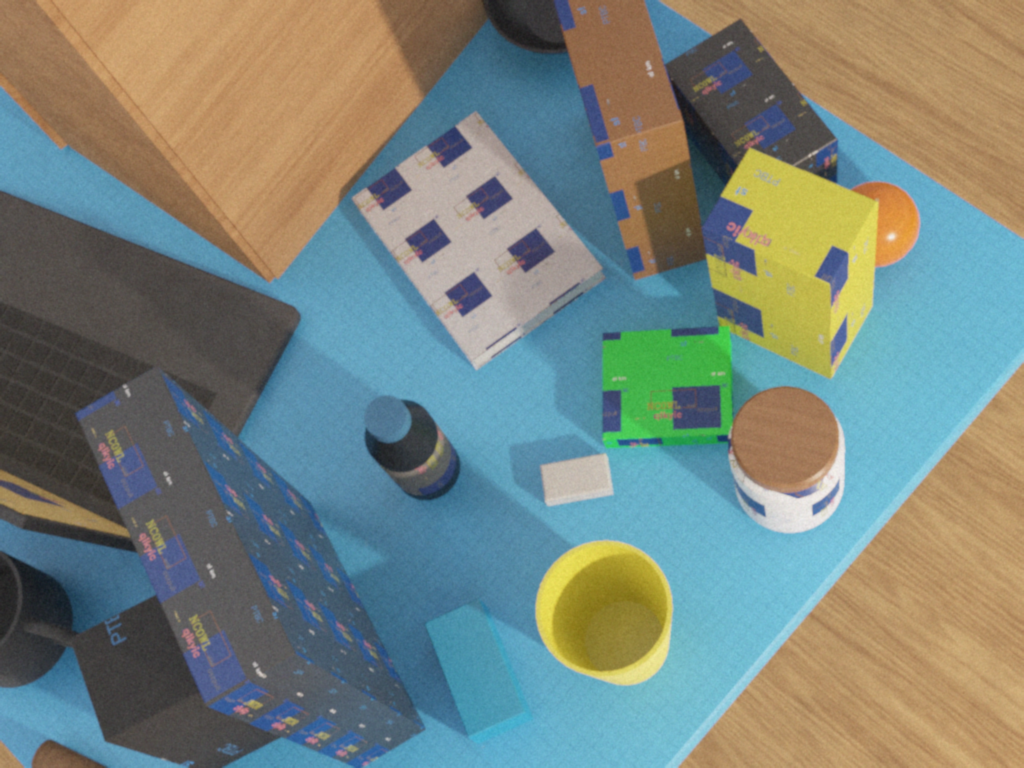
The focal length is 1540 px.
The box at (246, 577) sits 840 mm from the camera.
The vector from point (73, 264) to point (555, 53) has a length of 431 mm.
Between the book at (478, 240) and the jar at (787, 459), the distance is 328 mm.
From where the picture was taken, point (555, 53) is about 1222 mm away.
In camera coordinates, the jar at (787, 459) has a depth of 992 mm.
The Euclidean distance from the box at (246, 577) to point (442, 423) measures 346 mm.
